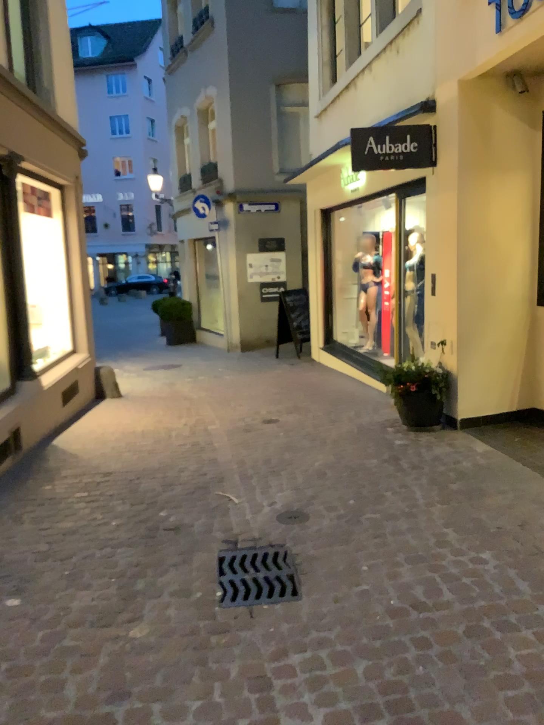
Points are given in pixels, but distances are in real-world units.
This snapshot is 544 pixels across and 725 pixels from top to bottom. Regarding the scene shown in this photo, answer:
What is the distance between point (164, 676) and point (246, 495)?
186 cm

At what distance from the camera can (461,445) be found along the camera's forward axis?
4699 millimetres

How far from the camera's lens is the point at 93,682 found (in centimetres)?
210

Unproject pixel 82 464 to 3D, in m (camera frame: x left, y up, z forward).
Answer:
(1.46, -0.85, 4.68)

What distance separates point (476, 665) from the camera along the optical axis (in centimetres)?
211

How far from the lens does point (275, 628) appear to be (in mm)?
2432

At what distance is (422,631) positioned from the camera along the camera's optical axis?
2.33 metres

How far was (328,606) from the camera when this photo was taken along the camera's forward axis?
8.46 feet

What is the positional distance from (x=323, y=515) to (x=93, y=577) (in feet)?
4.40

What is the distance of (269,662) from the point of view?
220cm

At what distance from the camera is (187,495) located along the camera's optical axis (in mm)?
3977

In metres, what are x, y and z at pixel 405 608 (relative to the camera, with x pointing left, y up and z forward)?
(-0.55, -1.05, 2.50)

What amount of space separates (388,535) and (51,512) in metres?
2.02

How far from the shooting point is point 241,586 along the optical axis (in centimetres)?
282

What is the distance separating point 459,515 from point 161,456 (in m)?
2.44

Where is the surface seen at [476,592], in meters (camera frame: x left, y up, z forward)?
(-0.87, -1.01, 2.58)
